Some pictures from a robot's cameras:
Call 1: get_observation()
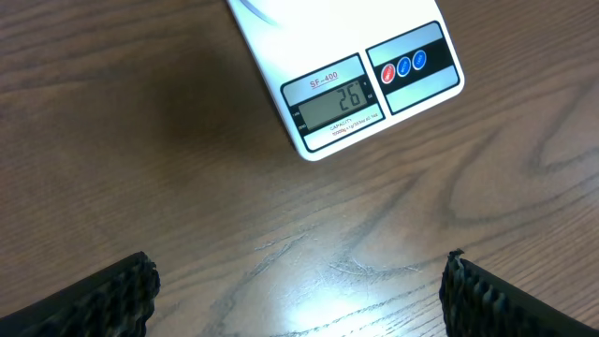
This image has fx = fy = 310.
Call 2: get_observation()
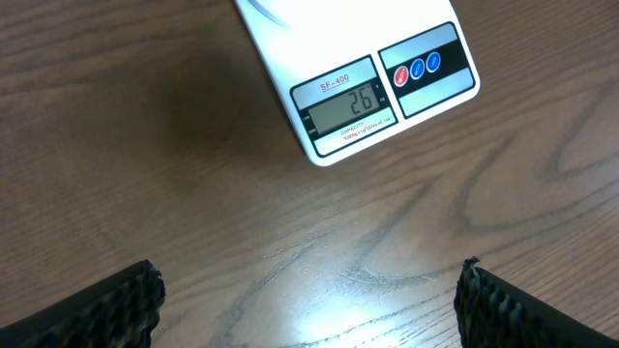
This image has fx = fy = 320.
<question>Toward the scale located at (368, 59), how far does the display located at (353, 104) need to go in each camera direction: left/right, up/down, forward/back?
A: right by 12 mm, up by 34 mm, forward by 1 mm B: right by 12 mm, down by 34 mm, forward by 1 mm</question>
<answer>A</answer>
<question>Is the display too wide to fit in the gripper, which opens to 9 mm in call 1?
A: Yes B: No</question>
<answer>A</answer>
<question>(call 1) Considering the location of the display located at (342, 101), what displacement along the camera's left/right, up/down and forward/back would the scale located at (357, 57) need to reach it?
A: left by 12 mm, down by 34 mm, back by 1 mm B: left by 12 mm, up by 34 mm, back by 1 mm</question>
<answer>A</answer>
